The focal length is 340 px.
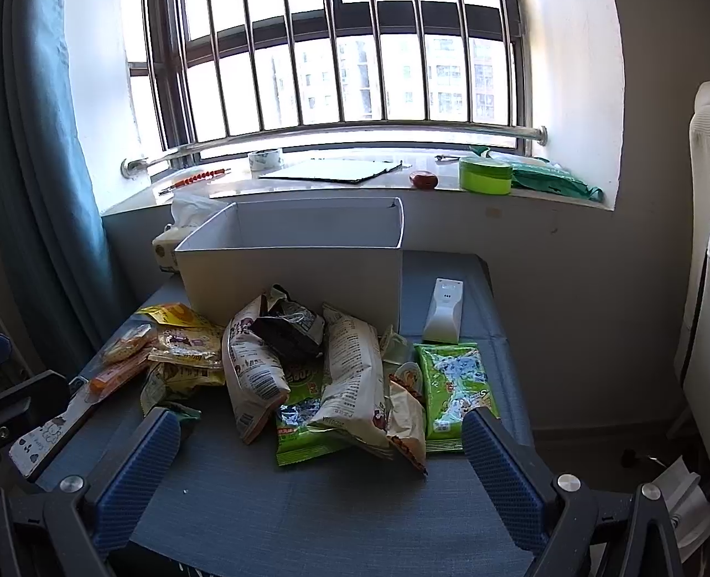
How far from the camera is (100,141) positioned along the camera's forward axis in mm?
688

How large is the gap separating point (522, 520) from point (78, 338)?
3.287 ft

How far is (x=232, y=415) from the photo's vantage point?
318mm

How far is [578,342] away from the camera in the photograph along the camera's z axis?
69.4cm

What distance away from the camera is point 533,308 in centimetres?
66.9

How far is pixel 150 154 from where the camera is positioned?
927 mm

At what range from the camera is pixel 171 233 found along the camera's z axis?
1.938 feet

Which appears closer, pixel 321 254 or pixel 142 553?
pixel 142 553

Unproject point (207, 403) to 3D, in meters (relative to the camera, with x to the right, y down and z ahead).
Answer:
(-0.159, 0.124, 0.330)

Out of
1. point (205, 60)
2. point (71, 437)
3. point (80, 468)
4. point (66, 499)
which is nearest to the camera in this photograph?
point (66, 499)

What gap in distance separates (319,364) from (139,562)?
278 mm

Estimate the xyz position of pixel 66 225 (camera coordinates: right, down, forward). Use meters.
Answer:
(-0.635, -0.157, 0.549)

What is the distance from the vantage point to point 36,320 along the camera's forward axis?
0.656 m

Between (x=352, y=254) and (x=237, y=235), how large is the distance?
297 mm

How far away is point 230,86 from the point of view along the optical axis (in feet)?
3.014

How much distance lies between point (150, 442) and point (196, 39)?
128.1 cm

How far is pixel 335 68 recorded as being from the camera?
0.856 metres

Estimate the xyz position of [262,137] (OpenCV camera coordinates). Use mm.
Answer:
(-284, -489, 987)

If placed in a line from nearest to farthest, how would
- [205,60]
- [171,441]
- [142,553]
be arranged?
[171,441], [142,553], [205,60]

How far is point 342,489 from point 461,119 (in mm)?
993

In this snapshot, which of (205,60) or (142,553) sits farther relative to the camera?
(205,60)

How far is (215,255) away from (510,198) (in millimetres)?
504

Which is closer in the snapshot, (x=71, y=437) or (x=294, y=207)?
(x=71, y=437)
